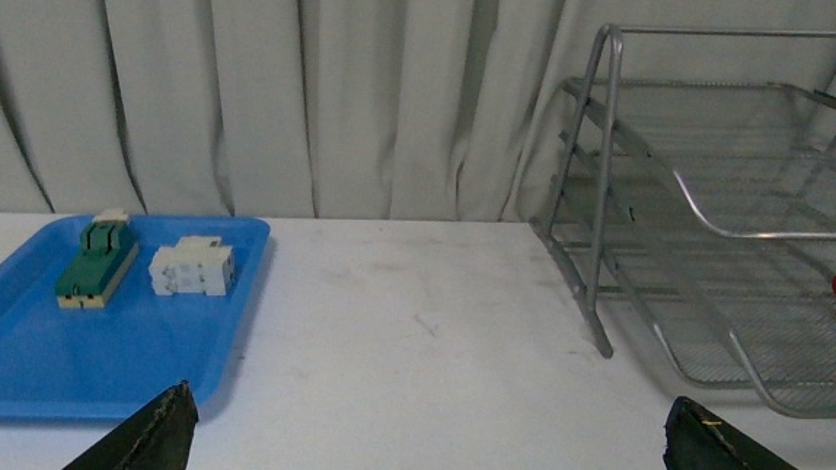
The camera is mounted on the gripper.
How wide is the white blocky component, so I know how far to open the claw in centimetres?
About 8.3 cm.

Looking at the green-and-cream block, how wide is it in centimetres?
About 5.2 cm.

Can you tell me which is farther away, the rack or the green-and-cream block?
The green-and-cream block.

